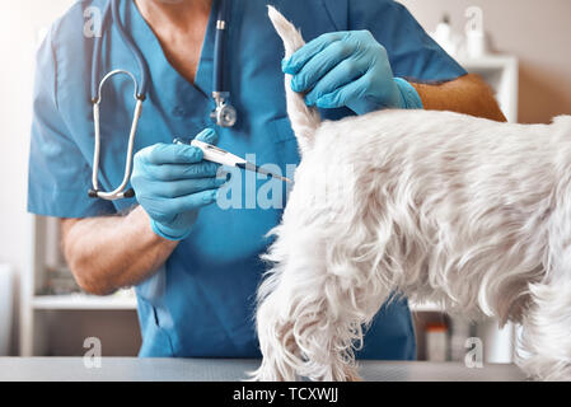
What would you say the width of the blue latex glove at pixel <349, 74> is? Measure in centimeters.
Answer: Approx. 8.7 centimeters.
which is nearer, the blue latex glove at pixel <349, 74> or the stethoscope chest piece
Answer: The blue latex glove.
